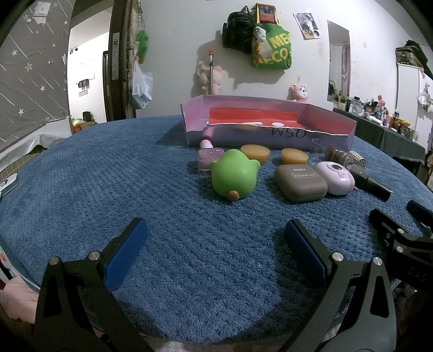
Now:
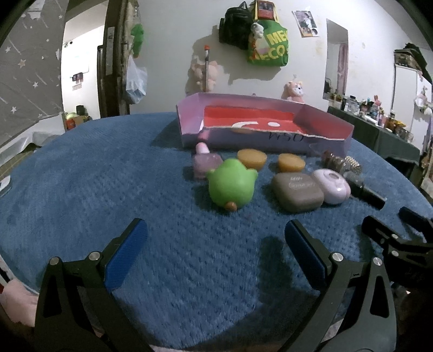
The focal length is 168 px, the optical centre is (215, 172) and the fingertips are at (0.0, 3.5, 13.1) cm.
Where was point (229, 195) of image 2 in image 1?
[231, 183]
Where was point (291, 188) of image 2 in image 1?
[294, 178]
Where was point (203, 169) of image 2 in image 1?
[207, 162]
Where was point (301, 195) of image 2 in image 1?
[305, 184]
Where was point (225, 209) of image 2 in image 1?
[228, 198]
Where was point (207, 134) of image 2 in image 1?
[211, 131]
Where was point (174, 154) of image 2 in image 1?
[178, 151]
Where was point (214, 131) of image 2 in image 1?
[218, 128]
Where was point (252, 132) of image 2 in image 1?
[255, 128]
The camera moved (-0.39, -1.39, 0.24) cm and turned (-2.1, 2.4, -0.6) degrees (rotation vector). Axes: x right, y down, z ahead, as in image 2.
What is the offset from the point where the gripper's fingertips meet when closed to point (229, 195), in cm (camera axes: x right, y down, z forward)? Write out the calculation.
Match in image 1: (231, 183)
Lens distortion: small
Without the rotation = (231, 183) rotated by (2.1, -2.4, 0.6) degrees = (224, 177)
Disparity in y = 177 - 195 = -18 px
Pixels from centre = 177 - 172 = 5 px
Depth = (focal length * move down - pixels from centre * move ahead) / disparity = (168 * (-1.39) - 5 * 0.24) / (-18) = (-233.52 - 1.2) / (-18) = -234.72 / (-18) = 13.0 cm
Right of the camera = (x - centre x) * depth / focal length = (229 - 215) * 13.0 / 168 = 1.1 cm
Down from the camera = (y - centre y) * depth / focal length = (195 - 172) * 13.0 / 168 = 1.8 cm
From the fingertips = (right, down, depth) - fingertips = (1.1, 1.8, 13.0) - (0.0, 3.5, 13.1) = (1.1, -1.7, -0.1) cm
Between the fingers? maybe
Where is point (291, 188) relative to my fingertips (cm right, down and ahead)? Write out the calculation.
Match in image 1: (294, 178)
Lens distortion: too large to triangulate
Estimated depth ~ 14.4 cm
Right of the camera ~ 7.1 cm
Down from the camera ~ 1.4 cm
From the fingertips = (right, down, depth) - fingertips = (7.1, 1.4, 14.4) - (0.0, 3.5, 13.1) = (7.1, -2.1, 1.3) cm
Between the fingers? no
